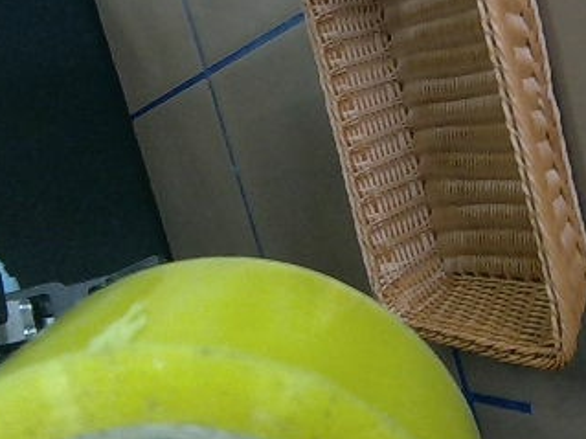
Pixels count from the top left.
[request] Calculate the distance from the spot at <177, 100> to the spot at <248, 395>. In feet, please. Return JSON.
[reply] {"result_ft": 3.9}
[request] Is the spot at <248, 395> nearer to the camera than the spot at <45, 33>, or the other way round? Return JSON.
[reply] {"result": "spot at <248, 395>"}
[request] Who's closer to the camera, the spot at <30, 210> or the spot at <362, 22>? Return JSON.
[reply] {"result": "spot at <362, 22>"}
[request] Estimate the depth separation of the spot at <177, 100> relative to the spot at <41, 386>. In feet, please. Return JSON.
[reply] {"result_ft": 3.8}
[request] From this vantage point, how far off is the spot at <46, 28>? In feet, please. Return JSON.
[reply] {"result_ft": 4.8}
